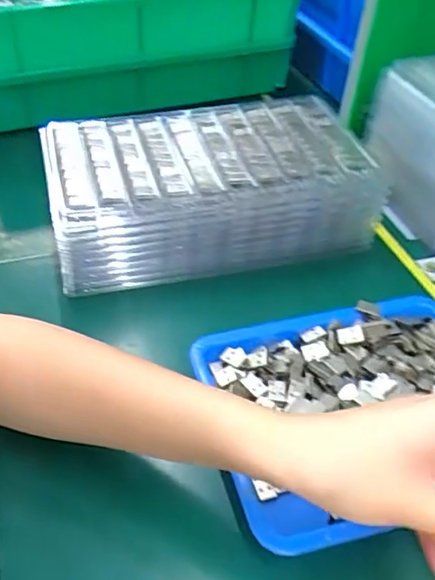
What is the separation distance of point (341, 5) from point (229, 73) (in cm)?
15.4

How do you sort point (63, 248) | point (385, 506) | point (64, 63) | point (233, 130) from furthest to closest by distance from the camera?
point (64, 63), point (233, 130), point (63, 248), point (385, 506)

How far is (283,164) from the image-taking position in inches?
20.00

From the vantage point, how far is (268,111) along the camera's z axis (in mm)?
583

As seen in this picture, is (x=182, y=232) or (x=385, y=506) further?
(x=182, y=232)

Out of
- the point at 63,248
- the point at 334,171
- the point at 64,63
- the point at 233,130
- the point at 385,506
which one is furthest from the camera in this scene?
the point at 64,63

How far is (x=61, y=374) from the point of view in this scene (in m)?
0.311

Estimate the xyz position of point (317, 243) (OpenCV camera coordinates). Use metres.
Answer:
(0.094, -0.043, 0.524)

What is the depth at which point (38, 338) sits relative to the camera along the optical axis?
0.328 meters

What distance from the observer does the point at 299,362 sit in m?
0.402

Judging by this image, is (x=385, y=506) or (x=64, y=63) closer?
(x=385, y=506)

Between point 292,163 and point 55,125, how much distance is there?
0.776 feet

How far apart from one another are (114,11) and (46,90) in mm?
123

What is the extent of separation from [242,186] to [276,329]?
0.138 metres

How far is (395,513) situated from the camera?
0.238m

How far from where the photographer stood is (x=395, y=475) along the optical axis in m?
0.237

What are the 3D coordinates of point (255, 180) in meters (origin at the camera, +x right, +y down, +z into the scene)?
(0.033, -0.096, 0.491)

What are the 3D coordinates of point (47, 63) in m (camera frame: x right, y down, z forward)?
(-0.204, -0.269, 0.651)

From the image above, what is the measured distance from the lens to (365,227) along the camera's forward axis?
527 mm

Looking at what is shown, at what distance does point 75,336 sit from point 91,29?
19.35 inches

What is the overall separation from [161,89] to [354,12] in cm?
25.8

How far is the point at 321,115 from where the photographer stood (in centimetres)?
57.7

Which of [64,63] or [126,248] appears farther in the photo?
[64,63]
